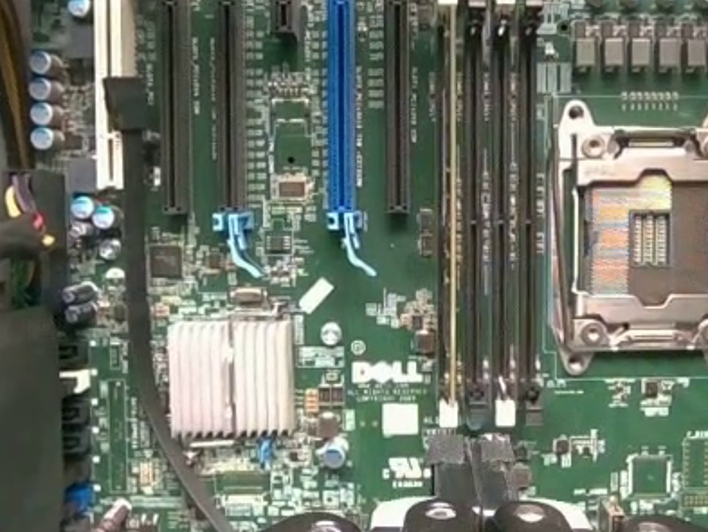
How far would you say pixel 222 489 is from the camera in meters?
0.280

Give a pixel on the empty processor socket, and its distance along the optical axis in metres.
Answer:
[653, 238], 0.258 metres

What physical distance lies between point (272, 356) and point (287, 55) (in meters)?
0.112

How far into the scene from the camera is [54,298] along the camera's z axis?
267mm

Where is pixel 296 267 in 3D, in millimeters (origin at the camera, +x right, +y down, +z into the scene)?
(-21, 0, 271)

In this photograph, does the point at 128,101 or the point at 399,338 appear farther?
the point at 399,338

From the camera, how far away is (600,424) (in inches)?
10.54

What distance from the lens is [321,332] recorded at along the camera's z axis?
0.271 m

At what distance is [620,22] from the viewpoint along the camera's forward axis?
0.255 m

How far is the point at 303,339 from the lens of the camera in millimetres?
273

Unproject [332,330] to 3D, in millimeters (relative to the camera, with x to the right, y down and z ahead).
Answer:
(-8, 24, 270)

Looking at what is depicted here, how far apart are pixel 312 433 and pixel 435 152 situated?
11.6 cm

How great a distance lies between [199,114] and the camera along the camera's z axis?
0.269 metres

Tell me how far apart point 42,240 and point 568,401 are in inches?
7.54

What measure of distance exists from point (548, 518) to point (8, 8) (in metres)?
0.244

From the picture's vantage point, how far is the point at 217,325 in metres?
0.267

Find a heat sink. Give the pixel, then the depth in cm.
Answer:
(229,374), 26.8 cm
